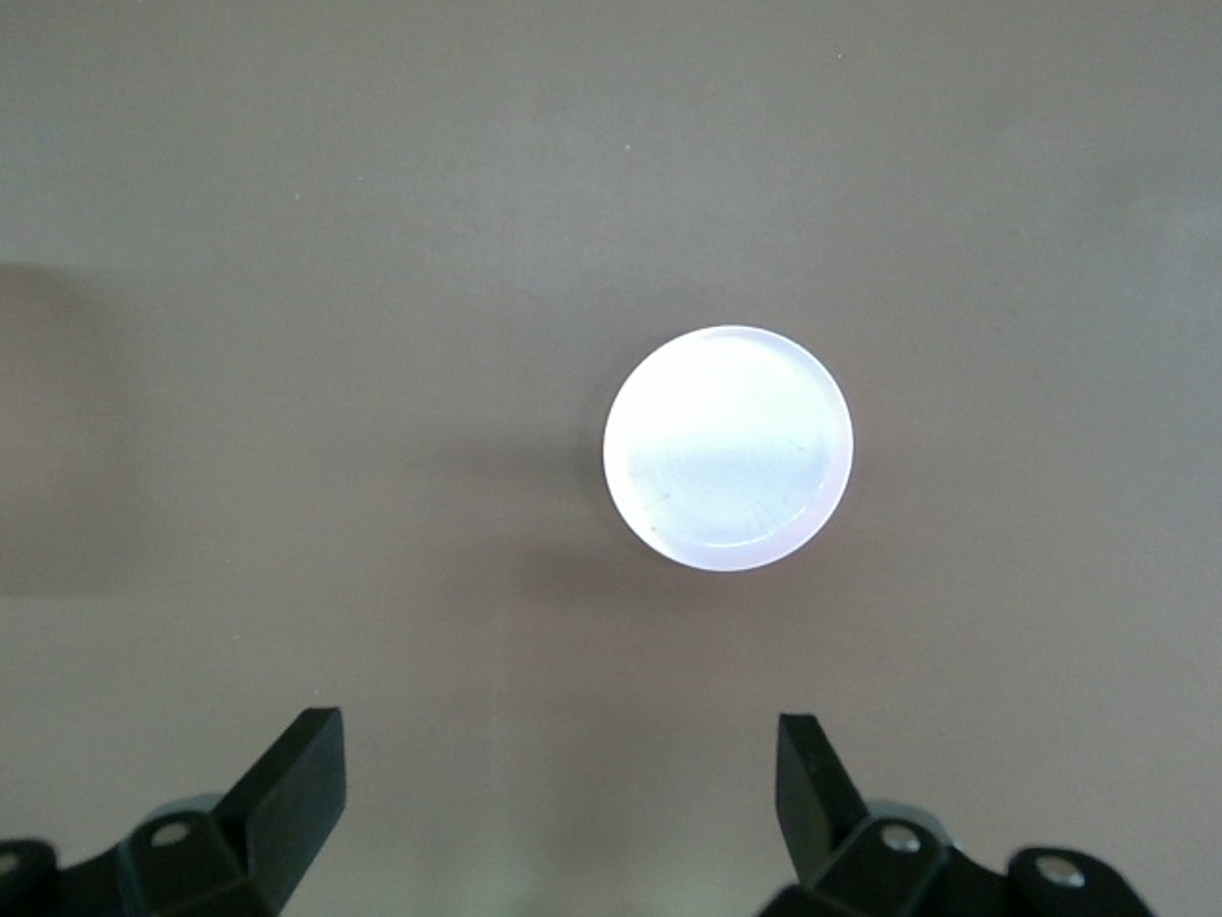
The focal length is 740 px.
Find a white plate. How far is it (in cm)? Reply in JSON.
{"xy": [728, 444], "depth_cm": 56.1}
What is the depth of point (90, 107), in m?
0.52
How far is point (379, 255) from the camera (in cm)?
53.9
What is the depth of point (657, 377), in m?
0.55
